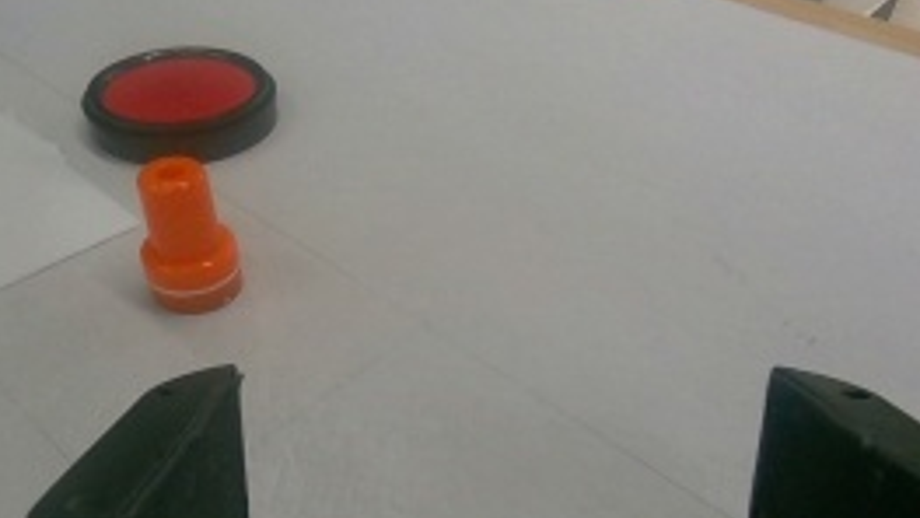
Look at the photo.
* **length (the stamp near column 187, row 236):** 41 mm
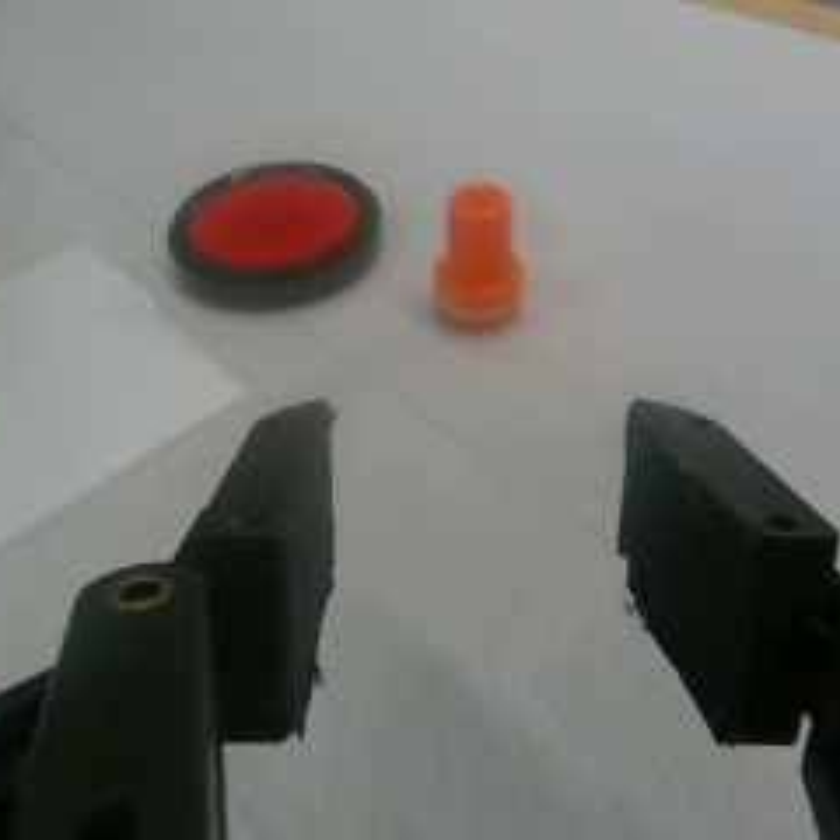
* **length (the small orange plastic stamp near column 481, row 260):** 41 mm
